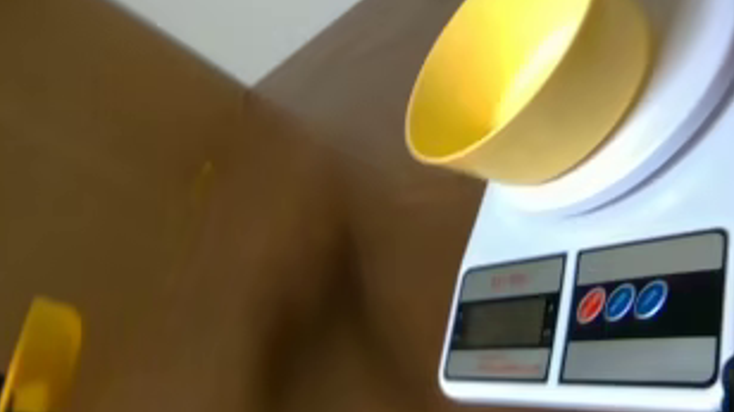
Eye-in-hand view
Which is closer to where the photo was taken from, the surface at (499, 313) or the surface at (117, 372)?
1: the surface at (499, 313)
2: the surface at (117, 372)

1

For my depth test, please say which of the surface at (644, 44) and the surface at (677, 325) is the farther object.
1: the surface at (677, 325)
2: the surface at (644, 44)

2

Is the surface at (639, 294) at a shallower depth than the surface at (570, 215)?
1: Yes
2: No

1

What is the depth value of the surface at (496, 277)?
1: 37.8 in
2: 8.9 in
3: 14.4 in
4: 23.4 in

3

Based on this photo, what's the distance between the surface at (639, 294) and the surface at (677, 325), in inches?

0.9 in

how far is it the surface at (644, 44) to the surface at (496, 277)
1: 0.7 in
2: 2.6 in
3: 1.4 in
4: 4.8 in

4

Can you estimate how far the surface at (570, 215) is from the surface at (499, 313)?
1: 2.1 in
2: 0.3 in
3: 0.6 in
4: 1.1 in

1

